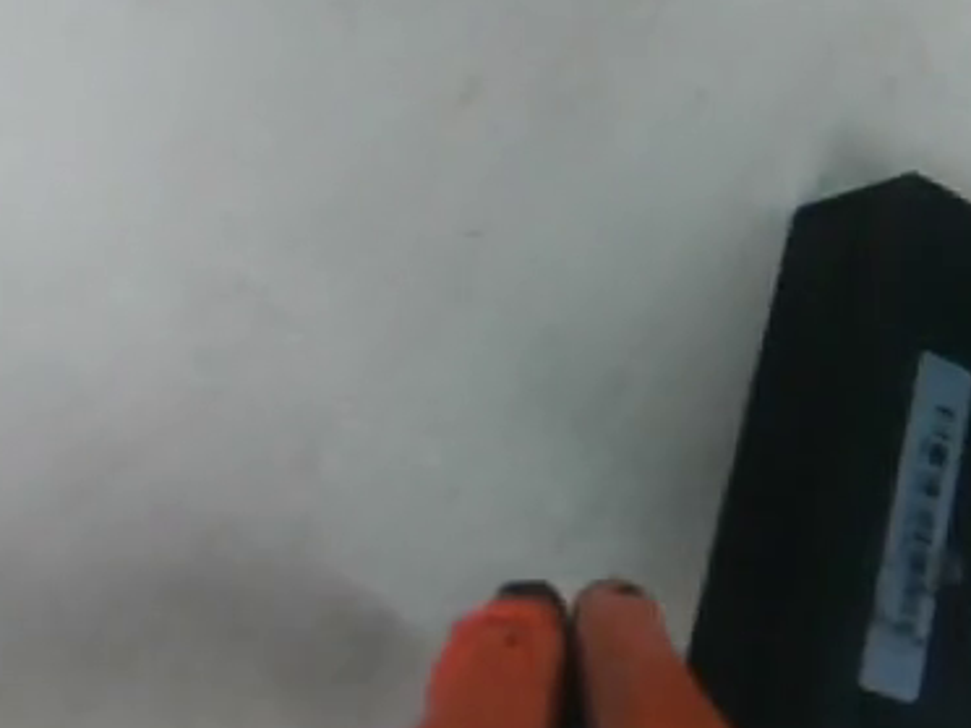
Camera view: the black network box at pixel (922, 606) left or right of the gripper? Right
